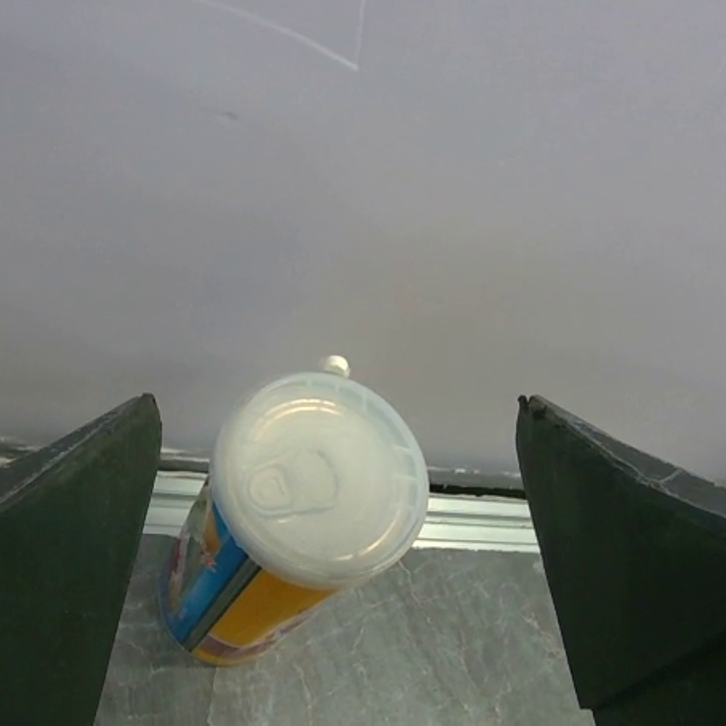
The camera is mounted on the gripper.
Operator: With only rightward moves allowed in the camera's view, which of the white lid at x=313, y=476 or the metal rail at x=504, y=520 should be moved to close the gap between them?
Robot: The white lid.
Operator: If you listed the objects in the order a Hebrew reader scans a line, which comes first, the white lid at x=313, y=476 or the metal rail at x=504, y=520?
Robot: The metal rail.
